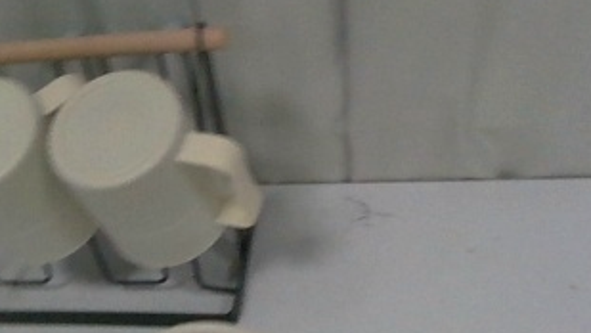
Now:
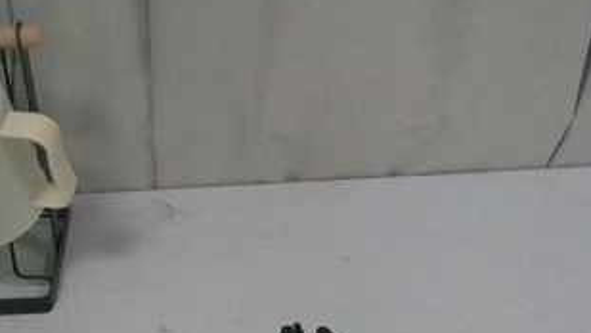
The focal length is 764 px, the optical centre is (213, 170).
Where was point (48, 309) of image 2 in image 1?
[233, 323]
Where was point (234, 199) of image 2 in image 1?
[438, 199]
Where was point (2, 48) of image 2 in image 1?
[184, 51]
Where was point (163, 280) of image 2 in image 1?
[355, 297]
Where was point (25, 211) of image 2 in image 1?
[207, 229]
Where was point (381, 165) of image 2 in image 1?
out of view
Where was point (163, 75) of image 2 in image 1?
[361, 67]
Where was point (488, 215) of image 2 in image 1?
out of view
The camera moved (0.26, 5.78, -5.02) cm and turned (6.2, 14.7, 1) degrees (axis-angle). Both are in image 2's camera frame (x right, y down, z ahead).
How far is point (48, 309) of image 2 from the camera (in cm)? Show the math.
In image 1: (233, 323)
Lens distortion: small
Without the rotation = (233, 323) rotated by (-6.2, -14.7, -1) degrees = (35, 418)
Shift in y = 418 - 309 = 109 px
Pixels from centre = 418 - 170 = 248 px
Depth = (focal length × move down - pixels from centre × move ahead) / shift = (764 × 5.78 - 248 × (-5.02)) / 109 = (4415.92 - (-1244.96)) / 109 = 5660.88 / 109 = 51.9 cm
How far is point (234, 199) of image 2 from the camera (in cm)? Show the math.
In image 1: (438, 199)
Lens distortion: small
Without the rotation = (438, 199) rotated by (-6.2, -14.7, -1) degrees = (238, 278)
Shift in y = 278 - 199 = 79 px
Pixels from centre = 278 - 170 = 108 px
Depth = (focal length × move down - pixels from centre × move ahead) / shift = (764 × 5.78 - 108 × (-5.02)) / 79 = (4415.92 - (-542.16)) / 79 = 4958.08 / 79 = 62.8 cm
